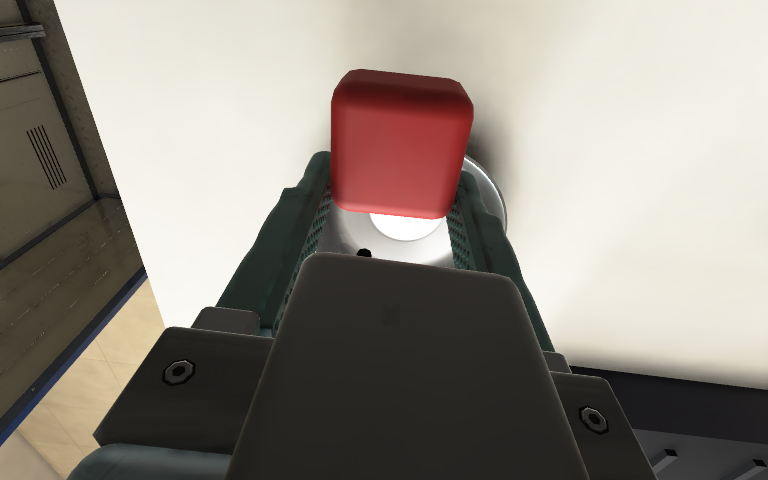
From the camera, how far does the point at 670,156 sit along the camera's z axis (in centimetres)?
27.5

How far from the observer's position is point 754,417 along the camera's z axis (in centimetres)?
40.1

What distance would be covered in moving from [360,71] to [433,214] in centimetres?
5.9

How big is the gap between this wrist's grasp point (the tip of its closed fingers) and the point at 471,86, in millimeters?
131

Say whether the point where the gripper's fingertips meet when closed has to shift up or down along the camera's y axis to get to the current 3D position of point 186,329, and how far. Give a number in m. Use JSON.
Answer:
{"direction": "down", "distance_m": 0.044}

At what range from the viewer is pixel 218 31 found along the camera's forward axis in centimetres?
24.1

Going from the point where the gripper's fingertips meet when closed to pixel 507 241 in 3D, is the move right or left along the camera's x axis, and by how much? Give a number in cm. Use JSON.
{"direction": "right", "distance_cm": 3.7}

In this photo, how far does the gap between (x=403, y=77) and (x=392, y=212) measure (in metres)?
0.049

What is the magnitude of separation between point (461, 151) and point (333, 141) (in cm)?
4.5

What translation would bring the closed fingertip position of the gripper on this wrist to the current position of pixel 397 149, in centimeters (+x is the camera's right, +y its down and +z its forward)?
(0.1, -0.3, -4.1)

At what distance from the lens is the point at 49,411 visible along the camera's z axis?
7.512 feet

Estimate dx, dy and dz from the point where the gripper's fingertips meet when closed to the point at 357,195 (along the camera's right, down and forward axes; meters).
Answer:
(-0.014, 0.012, -0.030)

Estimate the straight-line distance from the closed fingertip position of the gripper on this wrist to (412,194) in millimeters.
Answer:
34

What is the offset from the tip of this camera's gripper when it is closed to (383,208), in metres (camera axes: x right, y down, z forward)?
(-0.004, 0.016, -0.026)

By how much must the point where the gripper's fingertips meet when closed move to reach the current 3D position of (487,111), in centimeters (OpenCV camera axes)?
(7.1, -6.5, 9.6)

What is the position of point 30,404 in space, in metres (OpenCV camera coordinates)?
(-0.599, 0.279, 0.610)

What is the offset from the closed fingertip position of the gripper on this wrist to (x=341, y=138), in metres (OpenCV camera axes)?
(-0.019, -0.006, -0.042)

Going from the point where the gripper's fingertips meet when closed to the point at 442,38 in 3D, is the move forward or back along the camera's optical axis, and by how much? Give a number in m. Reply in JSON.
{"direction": "forward", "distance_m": 0.070}

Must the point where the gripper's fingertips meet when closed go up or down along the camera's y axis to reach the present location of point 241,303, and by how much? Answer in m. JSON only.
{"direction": "down", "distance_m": 0.043}

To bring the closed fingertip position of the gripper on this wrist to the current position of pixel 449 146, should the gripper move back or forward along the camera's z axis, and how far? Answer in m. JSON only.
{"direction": "back", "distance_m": 0.042}
